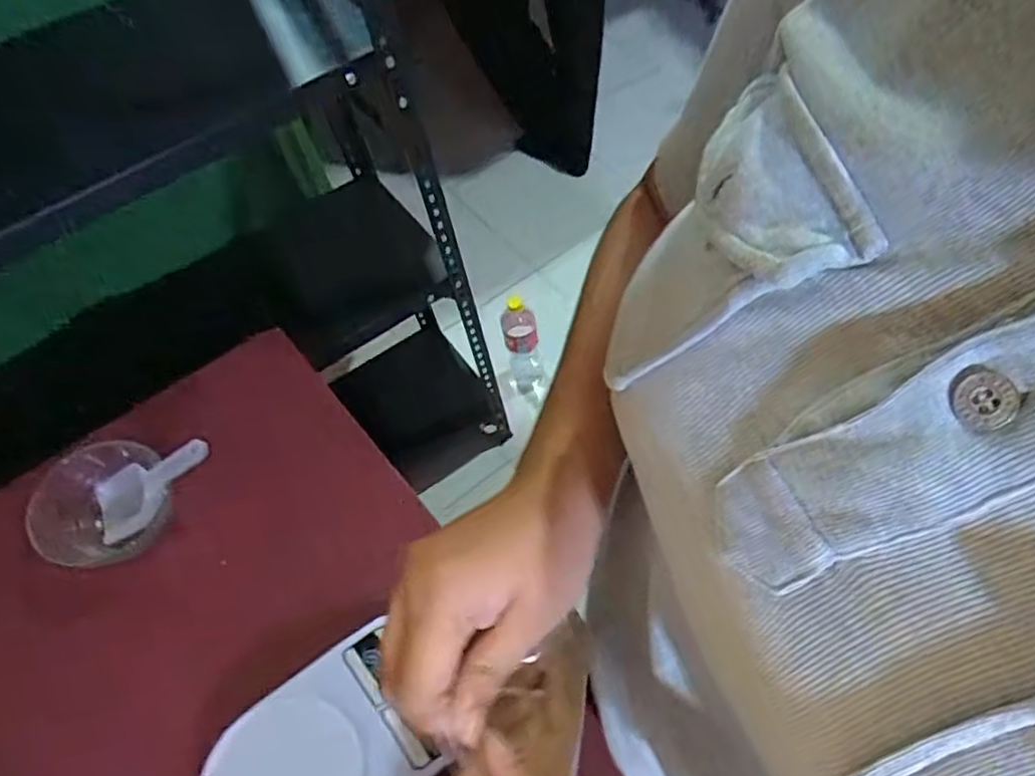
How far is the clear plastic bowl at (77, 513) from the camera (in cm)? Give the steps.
Edge pixels: (25, 508), (172, 507)
Actual size ≈ 13.8 cm
Apparent size = √((172 - 25)² + (508 - 507)²) = 147 px
Focal length ≈ 670 px
Distance from the camera = focal length · actual size / apparent size = 670 · 13.8 / 147 = 62.9 cm
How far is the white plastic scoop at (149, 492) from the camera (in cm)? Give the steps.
Edge pixels: (100, 520), (209, 453)
Actual size ≈ 12.1 cm
Apparent size = √((209 - 100)² + (520 - 453)²) = 128 px
Distance from the camera = focal length · actual size / apparent size = 670 · 12.1 / 128 = 63.3 cm
